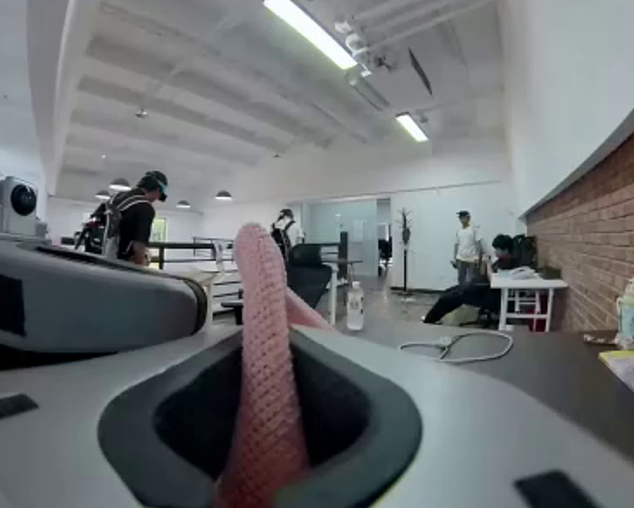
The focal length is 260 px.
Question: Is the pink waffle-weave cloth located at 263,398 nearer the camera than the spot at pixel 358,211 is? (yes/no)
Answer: yes

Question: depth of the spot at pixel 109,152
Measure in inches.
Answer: It's 171.4 inches away.

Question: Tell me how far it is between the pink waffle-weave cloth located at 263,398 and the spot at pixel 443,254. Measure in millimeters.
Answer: approx 5851 millimeters

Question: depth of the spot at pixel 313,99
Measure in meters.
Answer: Around 3.598 meters.

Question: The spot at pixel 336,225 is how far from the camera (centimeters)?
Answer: The spot at pixel 336,225 sits about 649.6 centimeters away.

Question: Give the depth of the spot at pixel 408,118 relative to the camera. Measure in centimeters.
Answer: Around 362.8 centimeters.

